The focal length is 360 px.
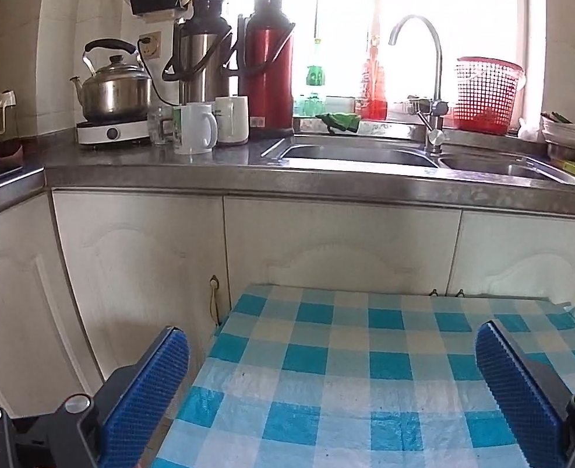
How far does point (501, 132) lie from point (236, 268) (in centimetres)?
86.8

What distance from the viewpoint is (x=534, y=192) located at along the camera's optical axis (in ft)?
1.60

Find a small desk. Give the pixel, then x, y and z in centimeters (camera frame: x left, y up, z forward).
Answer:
(349, 435), at (-5.9, -21.1, 32.8)

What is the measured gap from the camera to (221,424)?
1.125 ft

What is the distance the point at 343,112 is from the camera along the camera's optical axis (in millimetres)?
1100

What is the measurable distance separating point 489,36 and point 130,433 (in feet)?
4.41

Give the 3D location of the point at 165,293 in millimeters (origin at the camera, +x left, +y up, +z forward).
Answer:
(250, -120, 691)

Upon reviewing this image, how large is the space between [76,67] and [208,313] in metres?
0.91

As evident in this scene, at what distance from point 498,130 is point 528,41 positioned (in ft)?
1.34

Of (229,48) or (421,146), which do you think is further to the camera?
(421,146)

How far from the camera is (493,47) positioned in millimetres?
959

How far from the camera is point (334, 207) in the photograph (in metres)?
0.57

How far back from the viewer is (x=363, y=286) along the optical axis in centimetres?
61.9

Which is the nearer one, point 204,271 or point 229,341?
point 229,341

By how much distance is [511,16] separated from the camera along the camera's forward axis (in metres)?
0.90

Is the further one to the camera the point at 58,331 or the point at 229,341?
the point at 58,331

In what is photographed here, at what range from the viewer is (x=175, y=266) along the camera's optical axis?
66.2cm

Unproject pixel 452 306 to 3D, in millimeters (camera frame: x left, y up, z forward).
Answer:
(-282, -127, 559)
